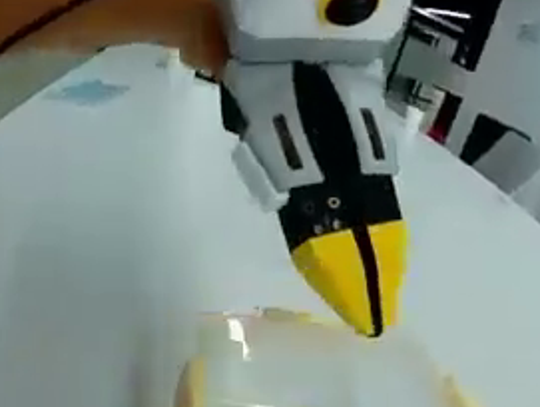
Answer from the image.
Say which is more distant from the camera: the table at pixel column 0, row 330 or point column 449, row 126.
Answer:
point column 449, row 126
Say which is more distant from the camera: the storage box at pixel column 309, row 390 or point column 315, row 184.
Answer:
the storage box at pixel column 309, row 390
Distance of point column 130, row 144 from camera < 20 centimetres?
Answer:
no
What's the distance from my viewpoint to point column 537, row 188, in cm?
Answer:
about 247.4 centimetres
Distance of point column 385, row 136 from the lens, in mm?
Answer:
about 195 millimetres
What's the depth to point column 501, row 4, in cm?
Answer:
about 293.9 centimetres
